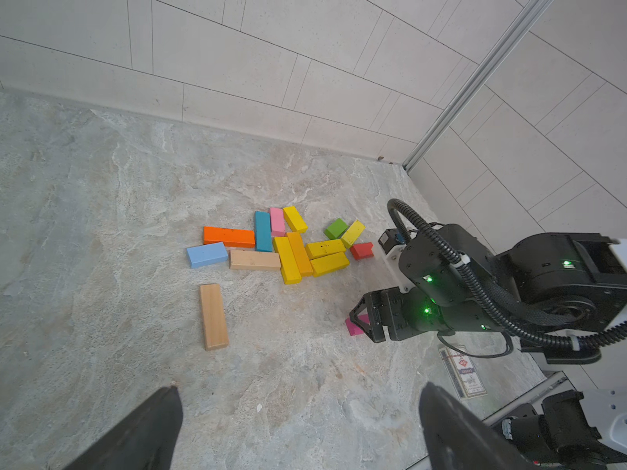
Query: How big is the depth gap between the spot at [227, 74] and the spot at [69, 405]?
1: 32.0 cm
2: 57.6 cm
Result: 1: 32.0 cm
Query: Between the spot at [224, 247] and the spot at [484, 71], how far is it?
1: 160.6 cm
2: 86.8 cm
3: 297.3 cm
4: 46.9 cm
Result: 2: 86.8 cm
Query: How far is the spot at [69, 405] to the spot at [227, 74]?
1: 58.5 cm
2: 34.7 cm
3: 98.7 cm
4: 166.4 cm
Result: 1: 58.5 cm
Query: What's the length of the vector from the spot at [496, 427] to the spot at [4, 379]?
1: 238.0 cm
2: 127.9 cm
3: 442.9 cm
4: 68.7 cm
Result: 4: 68.7 cm
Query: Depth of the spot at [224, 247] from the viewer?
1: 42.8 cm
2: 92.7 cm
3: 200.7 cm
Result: 1: 42.8 cm
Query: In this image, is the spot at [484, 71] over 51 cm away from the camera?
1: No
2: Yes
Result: 2: Yes
